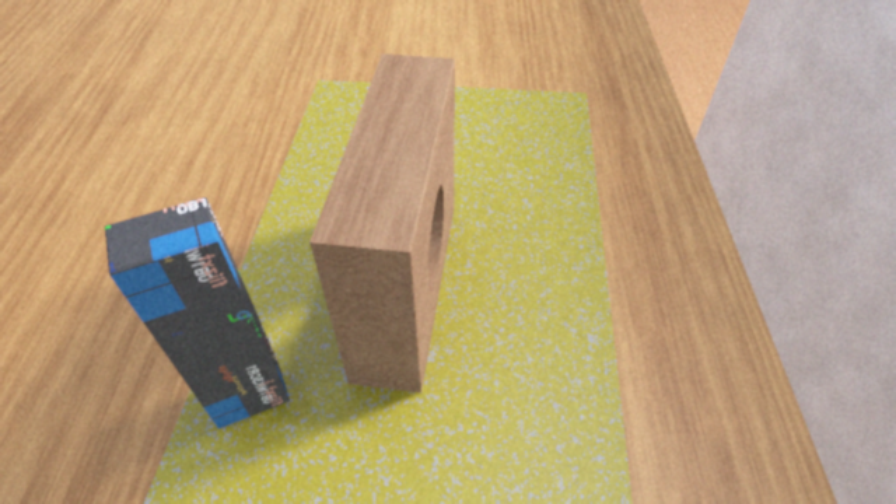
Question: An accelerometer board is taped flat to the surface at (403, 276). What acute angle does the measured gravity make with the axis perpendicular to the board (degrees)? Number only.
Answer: 90

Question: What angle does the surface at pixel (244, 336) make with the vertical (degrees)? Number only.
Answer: 0

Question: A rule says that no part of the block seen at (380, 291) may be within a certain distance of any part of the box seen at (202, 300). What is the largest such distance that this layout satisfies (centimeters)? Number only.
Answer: 2.7

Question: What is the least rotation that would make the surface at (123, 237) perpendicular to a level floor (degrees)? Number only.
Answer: 90

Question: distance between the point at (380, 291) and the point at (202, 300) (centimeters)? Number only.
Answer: 6.2

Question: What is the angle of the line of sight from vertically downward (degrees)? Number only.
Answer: 41

